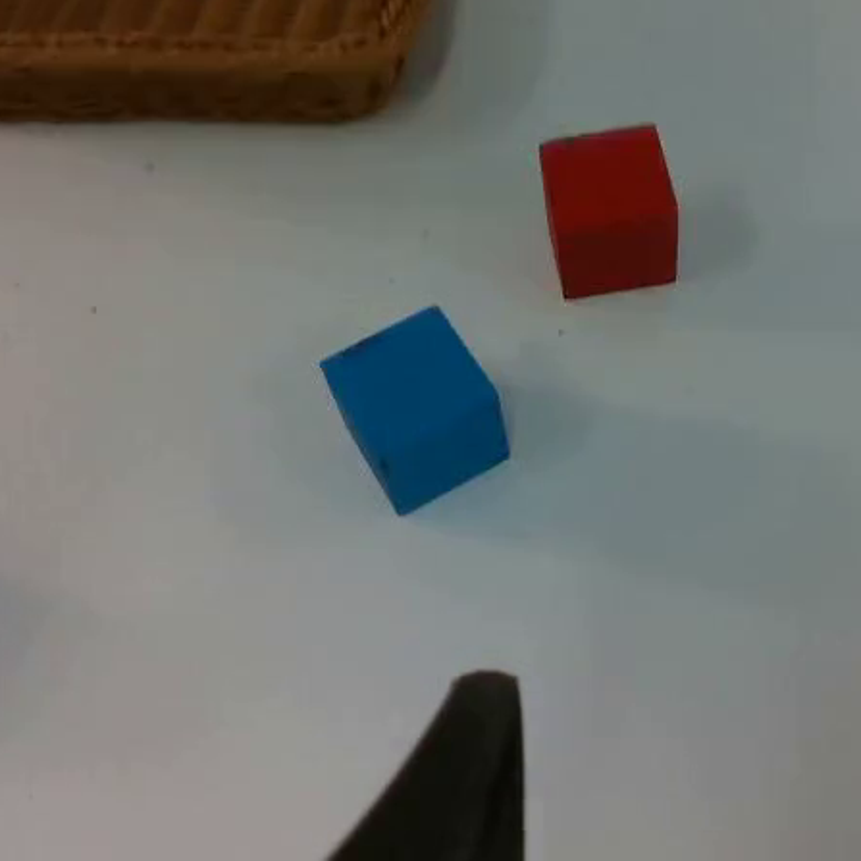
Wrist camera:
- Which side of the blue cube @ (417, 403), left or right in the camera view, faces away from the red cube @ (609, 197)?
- left
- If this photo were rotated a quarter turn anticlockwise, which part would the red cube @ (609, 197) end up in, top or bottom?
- top
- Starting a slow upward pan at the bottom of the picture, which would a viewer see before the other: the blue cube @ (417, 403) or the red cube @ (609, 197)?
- the blue cube
